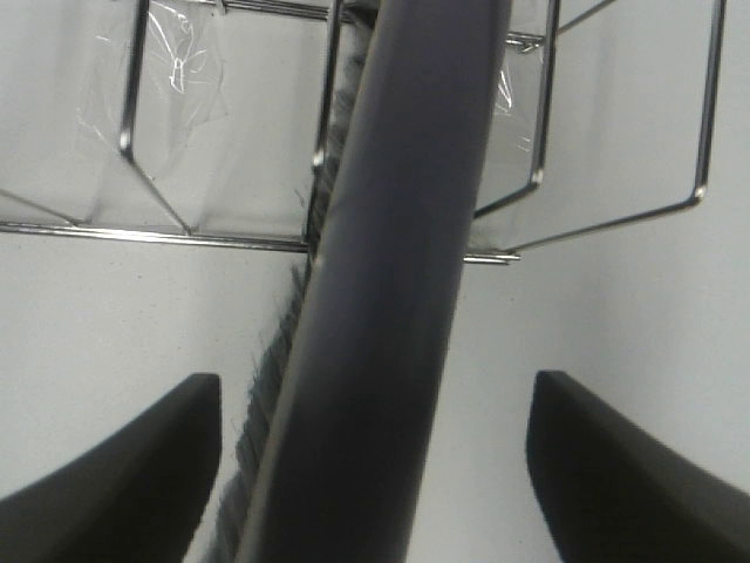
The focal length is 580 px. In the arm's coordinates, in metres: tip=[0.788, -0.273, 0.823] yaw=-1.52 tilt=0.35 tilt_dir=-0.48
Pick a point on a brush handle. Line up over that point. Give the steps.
Brush handle: pixel (334, 497)
Spot straight below the gripper: (376, 413)
Error right in the picture ~ -0.010 m
Error up in the picture ~ -0.009 m
Picture right, in the arm's axes = (cos(yaw), sin(yaw)) = (cos(-1.52), sin(-1.52)) = (0.051, -0.999)
Picture up, in the arm's axes = (-sin(yaw), cos(yaw)) = (0.999, 0.051)
Move = error right * picture right + error up * picture up = -0.010 * (0.051, -0.999) + (-0.009) * (0.999, 0.051) = (-0.010, 0.010) m
Target = tip + move = (0.788, -0.273) + (-0.010, 0.010) = (0.778, -0.263) m
Distance to move = sqrt((-0.010)**2 + 0.010**2) = 0.014 m
Lined up already (within 0.02 m)? 0.014 < 0.02, so yes
